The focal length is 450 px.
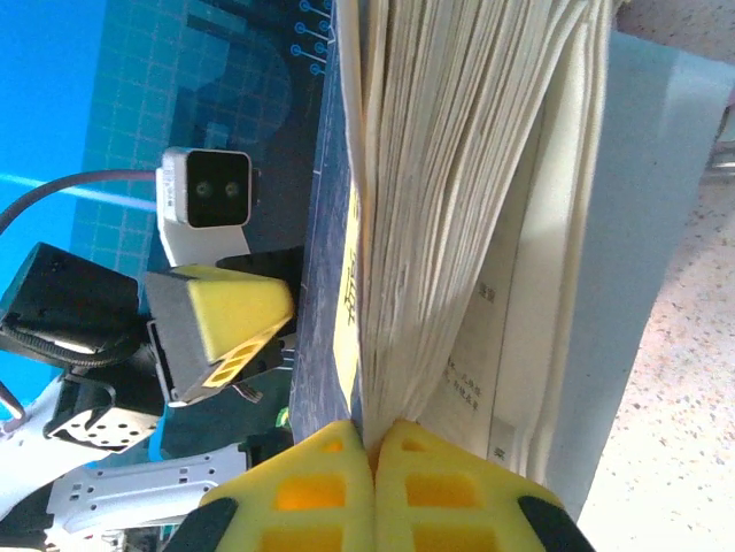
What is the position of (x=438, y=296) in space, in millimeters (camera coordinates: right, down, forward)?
(12, 3, 81)

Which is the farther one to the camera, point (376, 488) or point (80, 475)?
point (80, 475)

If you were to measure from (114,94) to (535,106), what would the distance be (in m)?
0.762

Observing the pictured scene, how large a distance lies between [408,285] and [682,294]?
0.856 ft

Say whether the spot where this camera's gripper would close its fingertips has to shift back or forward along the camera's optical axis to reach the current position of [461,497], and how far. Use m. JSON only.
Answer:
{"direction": "back", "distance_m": 0.022}

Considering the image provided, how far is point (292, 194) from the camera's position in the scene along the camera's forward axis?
80.1 cm

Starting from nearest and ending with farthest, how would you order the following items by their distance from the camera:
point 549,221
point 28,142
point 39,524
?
point 549,221 < point 39,524 < point 28,142

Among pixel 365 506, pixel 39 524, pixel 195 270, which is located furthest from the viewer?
pixel 39 524

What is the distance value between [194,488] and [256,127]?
55.6cm

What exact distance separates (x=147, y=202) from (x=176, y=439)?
413mm

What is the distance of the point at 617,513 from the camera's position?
0.279 m

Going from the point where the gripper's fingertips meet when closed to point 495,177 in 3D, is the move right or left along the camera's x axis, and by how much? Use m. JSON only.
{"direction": "right", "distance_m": 0.020}

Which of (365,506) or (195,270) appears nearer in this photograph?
(365,506)

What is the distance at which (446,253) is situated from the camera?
79mm

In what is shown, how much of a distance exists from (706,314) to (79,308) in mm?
354

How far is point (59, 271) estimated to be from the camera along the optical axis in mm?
249

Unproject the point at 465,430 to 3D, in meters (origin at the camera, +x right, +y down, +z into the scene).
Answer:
(0.023, 0.036, 0.109)

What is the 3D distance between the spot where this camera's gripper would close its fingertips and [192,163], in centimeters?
19.7

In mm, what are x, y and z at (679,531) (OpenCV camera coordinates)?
(172, 139, 247)

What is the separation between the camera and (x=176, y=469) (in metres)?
0.480

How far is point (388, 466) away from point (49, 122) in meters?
0.775

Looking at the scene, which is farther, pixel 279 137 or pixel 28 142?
pixel 279 137

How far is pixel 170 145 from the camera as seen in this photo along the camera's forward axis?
709 mm

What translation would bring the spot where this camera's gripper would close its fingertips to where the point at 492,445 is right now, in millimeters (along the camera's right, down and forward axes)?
(28, 4, 13)

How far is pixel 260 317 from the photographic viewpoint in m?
0.179

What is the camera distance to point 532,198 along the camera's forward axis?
0.086 metres

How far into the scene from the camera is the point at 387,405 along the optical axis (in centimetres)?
8.1
